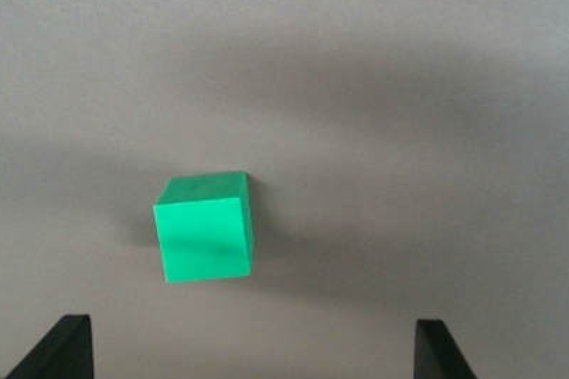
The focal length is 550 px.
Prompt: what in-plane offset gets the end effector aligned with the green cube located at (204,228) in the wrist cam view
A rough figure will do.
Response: left 1 inch; up 1 inch

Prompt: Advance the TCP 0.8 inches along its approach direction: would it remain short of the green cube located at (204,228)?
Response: yes

